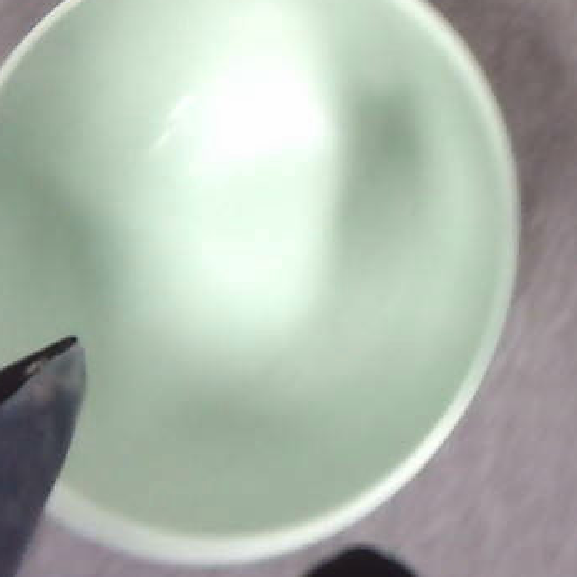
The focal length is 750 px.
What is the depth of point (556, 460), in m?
0.20
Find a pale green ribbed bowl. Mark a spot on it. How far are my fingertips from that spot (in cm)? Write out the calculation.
Where the fingertips would meet: pixel (347, 357), depth ≈ 13.4 cm
Pale green ribbed bowl: pixel (232, 174), depth ≈ 22.8 cm
Ahead = object depth − fingertip depth = 22.8 − 13.4 = 9.4 cm
Right of the fingertips ≈ -3.5 cm
Down from the fingertips ≈ -3.8 cm
Total distance = √(ahead² + right² + down²) = √(9.4² + (-3.5)² + (-3.8)²) = 10.7 cm
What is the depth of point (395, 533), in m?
0.21
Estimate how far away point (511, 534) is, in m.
0.20
